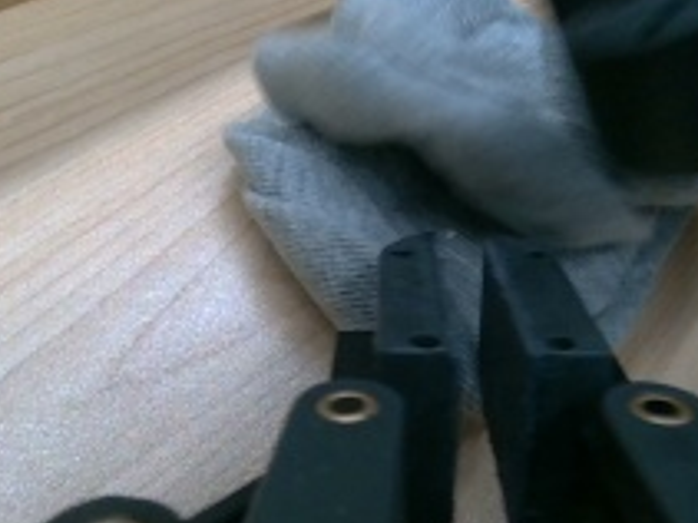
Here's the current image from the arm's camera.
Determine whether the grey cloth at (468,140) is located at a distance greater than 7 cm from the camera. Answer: Yes.
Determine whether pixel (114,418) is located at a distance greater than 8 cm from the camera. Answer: Yes.
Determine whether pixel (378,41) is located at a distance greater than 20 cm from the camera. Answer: No.
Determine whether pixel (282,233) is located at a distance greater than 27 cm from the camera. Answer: No.
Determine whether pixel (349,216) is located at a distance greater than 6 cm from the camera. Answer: Yes.
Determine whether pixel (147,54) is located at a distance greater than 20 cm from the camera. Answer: No.
